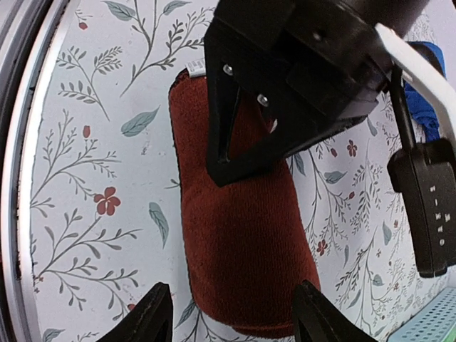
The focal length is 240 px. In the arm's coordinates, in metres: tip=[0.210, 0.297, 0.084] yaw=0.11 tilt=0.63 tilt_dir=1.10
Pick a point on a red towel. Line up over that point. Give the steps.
Red towel: at (247, 252)
Where the gripper would land: (214, 276)
Offset right in the picture ≈ 0.014 m
Offset up in the picture ≈ 0.014 m
Picture right, in the arm's axes = (cos(yaw), sin(yaw)) = (cos(0.11), sin(0.11)) = (0.994, 0.110)
Picture up, in the arm's axes = (-sin(yaw), cos(yaw)) = (-0.110, 0.994)
Move = offset right × picture right + offset up × picture up = 0.014 × (0.994, 0.110) + 0.014 × (-0.110, 0.994) = (0.012, 0.015) m
Goal = tip + move = (0.210, 0.297) + (0.012, 0.015) = (0.222, 0.312) m
Distance to move = √(0.012² + 0.015²) = 0.019 m
Lined up to begin with (within 0.02 m)? 0.019 < 0.02, so yes
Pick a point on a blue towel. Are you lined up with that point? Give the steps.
Blue towel: at (422, 110)
Where the gripper would land: (214, 276)
Offset right in the picture ≈ 0.295 m
Offset up in the picture ≈ 0.135 m
Picture right, in the arm's axes = (cos(yaw), sin(yaw)) = (cos(0.11), sin(0.11)) = (0.994, 0.110)
Picture up, in the arm's axes = (-sin(yaw), cos(yaw)) = (-0.110, 0.994)
Move = offset right × picture right + offset up × picture up = 0.295 × (0.994, 0.110) + 0.135 × (-0.110, 0.994) = (0.278, 0.167) m
Goal = tip + move = (0.210, 0.297) + (0.278, 0.167) = (0.488, 0.464) m
Distance to move = √(0.278² + 0.167²) = 0.324 m
Lined up (within 0.02 m)? 0.324 ≥ 0.02, so no
